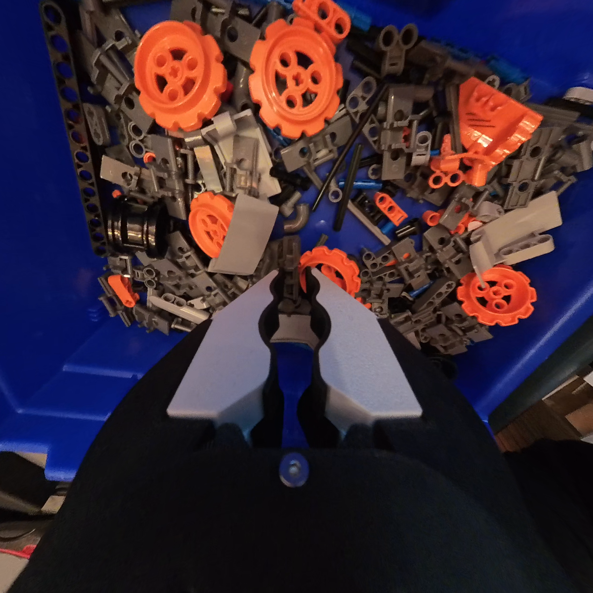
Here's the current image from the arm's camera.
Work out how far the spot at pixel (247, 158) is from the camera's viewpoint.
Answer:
12.3 centimeters
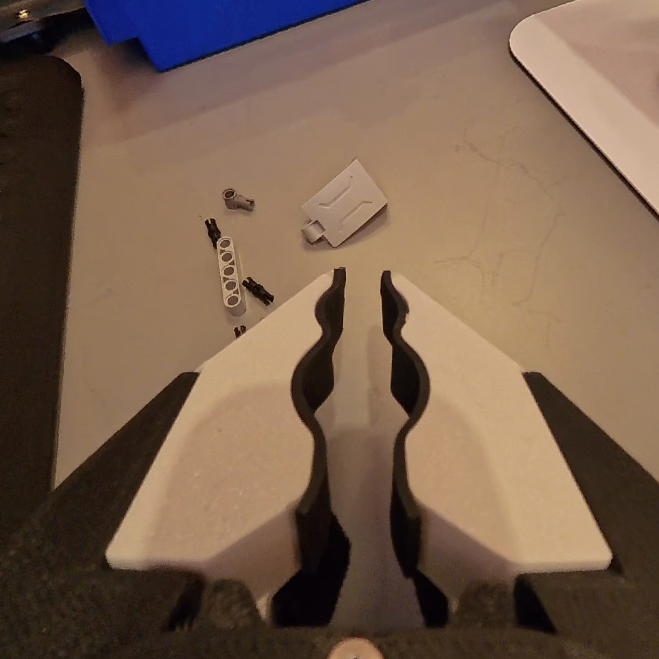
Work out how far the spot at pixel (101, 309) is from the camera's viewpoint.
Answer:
23.7 centimeters
